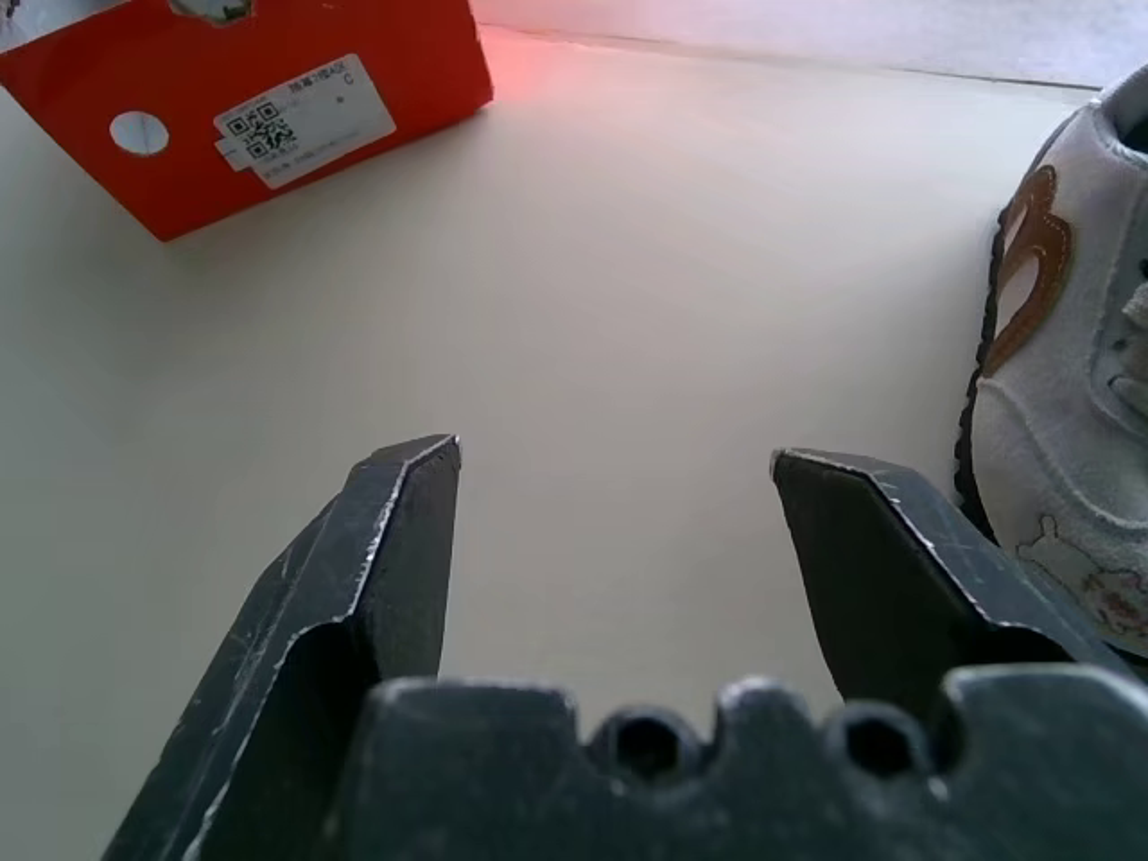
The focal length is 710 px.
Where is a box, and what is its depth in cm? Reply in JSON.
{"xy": [201, 108], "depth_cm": 24.7}
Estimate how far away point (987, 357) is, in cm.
18.5
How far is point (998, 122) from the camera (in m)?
0.243
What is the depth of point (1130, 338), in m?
0.142
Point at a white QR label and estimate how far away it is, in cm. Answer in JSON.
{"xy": [293, 130], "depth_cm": 26.3}
